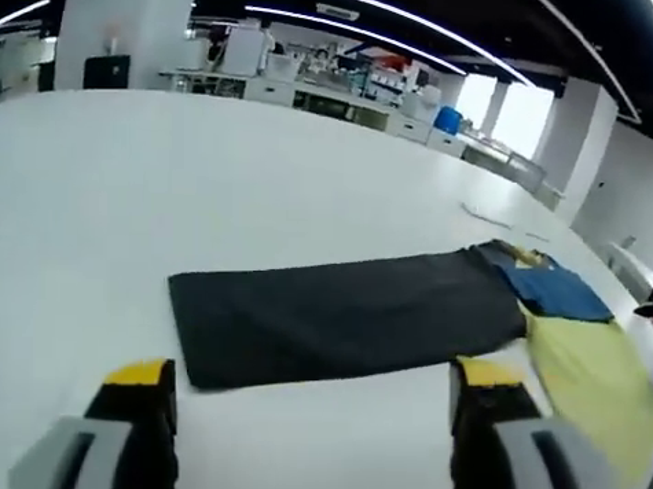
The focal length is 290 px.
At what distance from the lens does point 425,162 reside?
0.760m

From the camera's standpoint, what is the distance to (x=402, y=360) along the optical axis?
181 millimetres

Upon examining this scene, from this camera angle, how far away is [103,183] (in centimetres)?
25.6

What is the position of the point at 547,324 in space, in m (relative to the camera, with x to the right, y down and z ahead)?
(0.261, 0.094, 0.256)

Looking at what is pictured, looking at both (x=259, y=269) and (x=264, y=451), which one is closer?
(x=264, y=451)

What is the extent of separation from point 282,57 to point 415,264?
230.6 cm

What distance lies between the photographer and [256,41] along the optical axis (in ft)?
5.910

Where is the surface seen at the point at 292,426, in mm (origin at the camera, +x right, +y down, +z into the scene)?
(-16, 93, 127)

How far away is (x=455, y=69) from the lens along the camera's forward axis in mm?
5893

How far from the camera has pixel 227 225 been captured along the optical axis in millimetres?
257

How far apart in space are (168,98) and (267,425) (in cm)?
94.4

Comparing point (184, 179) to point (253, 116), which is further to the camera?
point (253, 116)

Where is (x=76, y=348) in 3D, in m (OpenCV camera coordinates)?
(-0.143, 0.061, 0.112)

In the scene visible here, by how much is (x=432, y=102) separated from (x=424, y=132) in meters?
0.324

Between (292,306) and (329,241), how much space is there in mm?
101

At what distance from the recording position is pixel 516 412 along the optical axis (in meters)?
0.063

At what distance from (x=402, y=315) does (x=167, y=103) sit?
0.800 meters

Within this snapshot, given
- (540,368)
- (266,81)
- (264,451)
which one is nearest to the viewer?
(264,451)

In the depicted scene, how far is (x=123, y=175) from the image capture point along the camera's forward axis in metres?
0.282

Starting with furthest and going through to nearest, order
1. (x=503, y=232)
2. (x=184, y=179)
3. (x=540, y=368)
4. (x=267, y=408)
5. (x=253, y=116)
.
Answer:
(x=253, y=116)
(x=503, y=232)
(x=184, y=179)
(x=540, y=368)
(x=267, y=408)

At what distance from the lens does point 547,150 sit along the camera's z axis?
3499 mm

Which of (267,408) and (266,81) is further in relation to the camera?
(266,81)

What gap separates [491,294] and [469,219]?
0.751 ft
